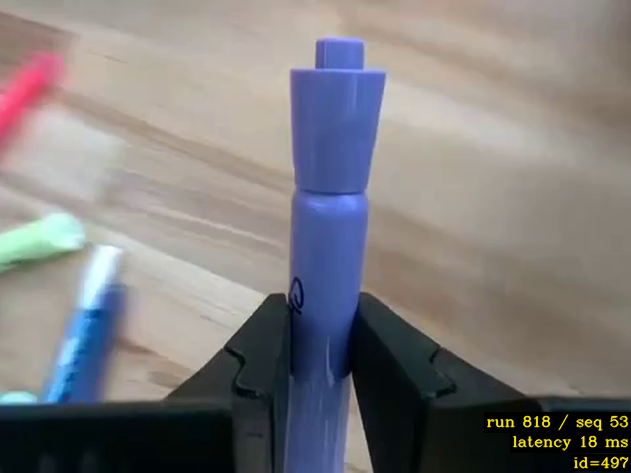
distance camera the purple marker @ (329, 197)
about 82 mm
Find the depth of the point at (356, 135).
about 78 mm
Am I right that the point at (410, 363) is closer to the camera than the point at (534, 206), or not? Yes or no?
yes
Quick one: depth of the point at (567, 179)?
about 172 mm
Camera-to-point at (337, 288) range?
about 87 mm
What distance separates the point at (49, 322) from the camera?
about 201 mm
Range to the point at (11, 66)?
about 220 mm
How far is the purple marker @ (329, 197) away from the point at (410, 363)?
about 33 mm
